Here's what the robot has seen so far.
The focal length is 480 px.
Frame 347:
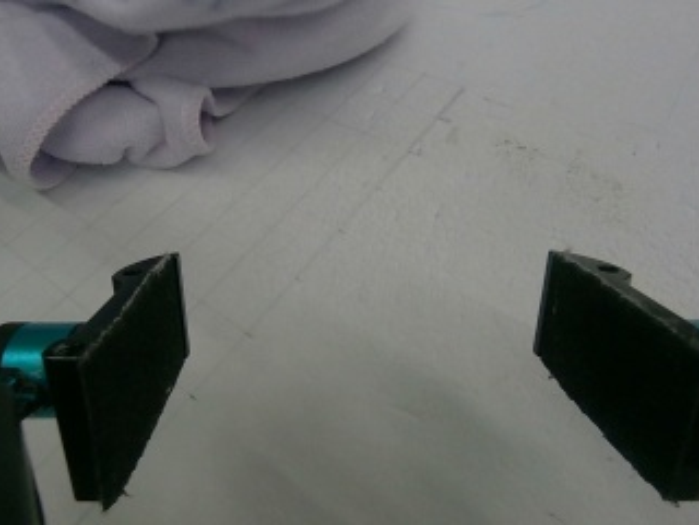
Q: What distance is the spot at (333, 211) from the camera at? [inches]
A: 6.7 inches
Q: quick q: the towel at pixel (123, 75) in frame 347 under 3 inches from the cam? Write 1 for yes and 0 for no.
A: 0
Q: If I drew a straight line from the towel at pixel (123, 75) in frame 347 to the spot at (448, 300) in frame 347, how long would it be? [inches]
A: 5.7 inches
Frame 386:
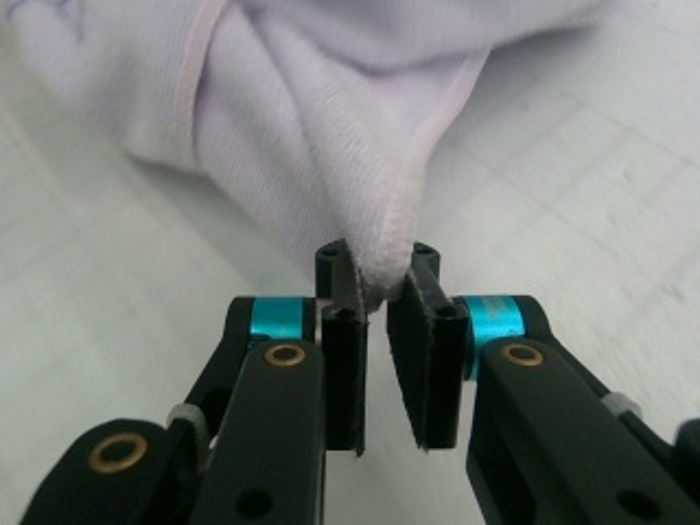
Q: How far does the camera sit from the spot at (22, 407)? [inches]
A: 4.9 inches
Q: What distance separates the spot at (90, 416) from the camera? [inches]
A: 4.9 inches
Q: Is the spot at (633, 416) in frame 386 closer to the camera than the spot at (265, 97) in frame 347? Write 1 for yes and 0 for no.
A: 1
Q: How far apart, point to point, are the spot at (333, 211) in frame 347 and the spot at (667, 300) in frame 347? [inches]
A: 4.2 inches
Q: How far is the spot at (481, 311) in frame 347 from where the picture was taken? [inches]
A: 5.7 inches
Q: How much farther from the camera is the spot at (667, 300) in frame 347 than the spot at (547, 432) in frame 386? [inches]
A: 3.6 inches
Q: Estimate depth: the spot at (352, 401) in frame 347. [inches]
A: 5.1 inches
